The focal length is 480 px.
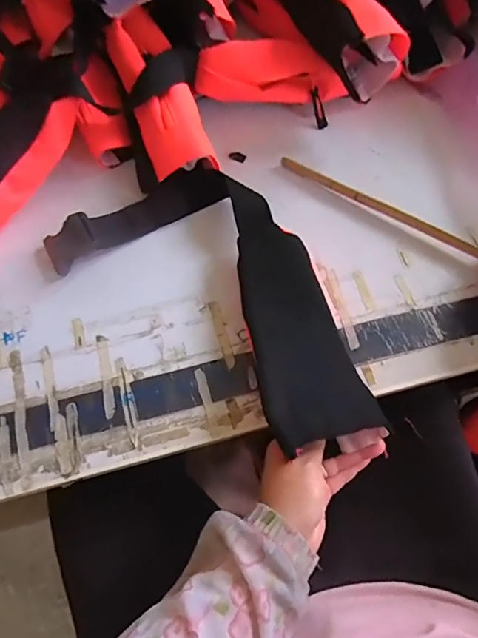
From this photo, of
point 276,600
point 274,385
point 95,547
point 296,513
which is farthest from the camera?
point 95,547

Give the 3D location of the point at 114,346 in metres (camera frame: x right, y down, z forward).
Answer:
(-0.122, 0.027, 0.469)

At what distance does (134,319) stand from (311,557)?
10.56 inches

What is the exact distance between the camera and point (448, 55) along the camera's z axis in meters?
0.559

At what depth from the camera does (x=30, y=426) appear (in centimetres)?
43.9

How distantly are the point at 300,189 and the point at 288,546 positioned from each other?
1.173 ft

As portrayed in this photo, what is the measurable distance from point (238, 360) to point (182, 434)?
0.088m

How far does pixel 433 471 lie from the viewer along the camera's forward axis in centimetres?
47.5

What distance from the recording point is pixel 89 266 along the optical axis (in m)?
0.495

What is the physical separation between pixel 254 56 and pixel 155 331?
1.051 ft

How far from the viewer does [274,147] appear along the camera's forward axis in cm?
56.3

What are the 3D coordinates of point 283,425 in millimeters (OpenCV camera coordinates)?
(37, 87, 394)

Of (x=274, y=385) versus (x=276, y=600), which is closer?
(x=276, y=600)

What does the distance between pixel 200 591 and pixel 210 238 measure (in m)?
0.329

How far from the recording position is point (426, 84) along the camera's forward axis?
574 millimetres

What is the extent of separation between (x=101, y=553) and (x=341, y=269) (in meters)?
0.377

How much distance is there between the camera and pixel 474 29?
1.927ft

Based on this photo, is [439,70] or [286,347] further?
[439,70]

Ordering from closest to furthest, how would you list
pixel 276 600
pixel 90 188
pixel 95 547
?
pixel 276 600 → pixel 95 547 → pixel 90 188

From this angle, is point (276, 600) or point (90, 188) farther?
point (90, 188)

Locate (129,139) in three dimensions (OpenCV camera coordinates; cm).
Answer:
(-11.9, -19.5, 52.0)

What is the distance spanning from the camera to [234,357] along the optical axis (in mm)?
466

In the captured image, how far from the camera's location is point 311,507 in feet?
1.236
